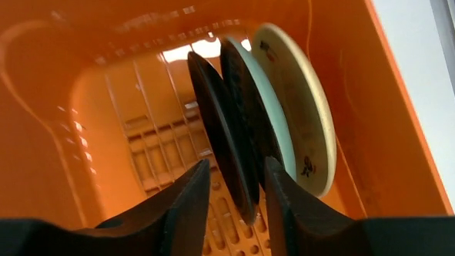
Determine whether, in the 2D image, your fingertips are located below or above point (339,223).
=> above
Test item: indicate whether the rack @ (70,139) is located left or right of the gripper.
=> left
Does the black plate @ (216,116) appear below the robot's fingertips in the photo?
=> no
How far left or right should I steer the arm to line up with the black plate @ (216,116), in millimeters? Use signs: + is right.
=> -14
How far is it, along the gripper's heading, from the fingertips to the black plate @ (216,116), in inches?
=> 1.8
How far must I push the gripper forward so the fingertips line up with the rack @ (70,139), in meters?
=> 0.094
